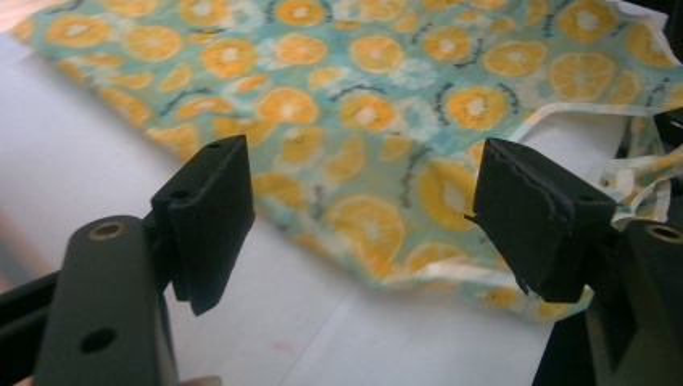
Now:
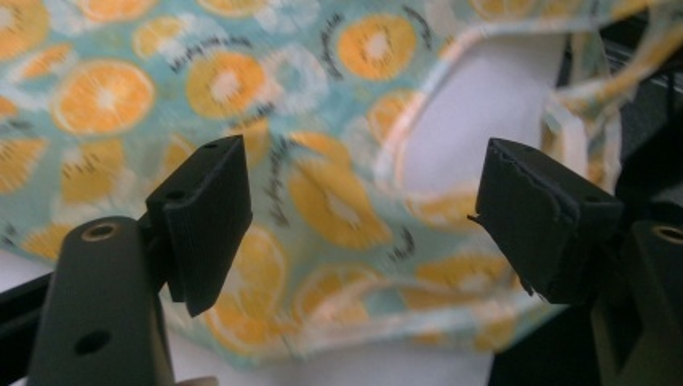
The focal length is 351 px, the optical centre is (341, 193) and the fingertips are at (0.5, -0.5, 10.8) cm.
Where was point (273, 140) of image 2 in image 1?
[415, 146]
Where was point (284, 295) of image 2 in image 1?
[400, 253]
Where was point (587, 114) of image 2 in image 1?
[639, 180]
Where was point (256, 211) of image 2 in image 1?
[390, 194]
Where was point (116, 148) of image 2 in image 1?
[316, 132]
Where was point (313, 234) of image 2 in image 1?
[426, 215]
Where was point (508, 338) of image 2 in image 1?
[564, 308]
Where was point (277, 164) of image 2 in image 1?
[414, 163]
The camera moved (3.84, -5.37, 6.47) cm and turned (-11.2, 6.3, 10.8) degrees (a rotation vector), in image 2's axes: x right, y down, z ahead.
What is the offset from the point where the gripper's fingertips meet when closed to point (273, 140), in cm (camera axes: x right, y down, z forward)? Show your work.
In image 1: (415, 146)
Lens distortion: small
With the camera's turn undone = (415, 146) rotated by (11.2, -6.3, -10.8) degrees = (361, 65)
Disparity in x = 361 − 273 = 88 px
Pixels from centre = 361 − 341 = 20 px
Depth = (focal length × move right − pixels from centre × move ahead) ÷ disparity = (351 × 3.84 − 20 × 6.47) ÷ 88 = (1347.84 − 129.4) ÷ 88 = 1218.44 ÷ 88 = 13.8 cm
Right of the camera = (x − centre x) × depth ÷ focal length = (273 − 341) × 13.8 ÷ 351 = -2.7 cm
Down from the camera = (y − centre y) × depth ÷ focal length = (140 − 193) × 13.8 ÷ 351 = -2.1 cm
Offset = (right, down, depth) − fingertips = (-2.7, -2.1, 13.8) − (0.5, -0.5, 10.8) = (-3.2, -1.6, 3.0) cm
If I closed now, would that point be between the fingertips? no
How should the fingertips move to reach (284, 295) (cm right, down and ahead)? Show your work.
In image 1: (400, 253)
Lens distortion: small
With the camera's turn undone = (400, 253) rotated by (11.2, -6.3, -10.8) degrees = (364, 176)
Disparity in y = 176 − 295 = -119 px
Pixels from centre = 176 − 193 = -17 px
Depth = (focal length × move down − pixels from centre × move ahead) ÷ disparity = (351 × (-5.37) − (-17) × 6.47) ÷ (-119) = (-1884.87 − (-109.99)) ÷ (-119) = -1774.88 ÷ (-119) = 14.9 cm
Right of the camera = (x − centre x) × depth ÷ focal length = (284 − 341) × 14.9 ÷ 351 = -2.4 cm
Down from the camera = (y − centre y) × depth ÷ focal length = (295 − 193) × 14.9 ÷ 351 = 4.3 cm
Offset = (right, down, depth) − fingertips = (-2.4, 4.3, 14.9) − (0.5, -0.5, 10.8) = (-2.9, 4.8, 4.1) cm
If I closed now, would that point be between the fingertips? no
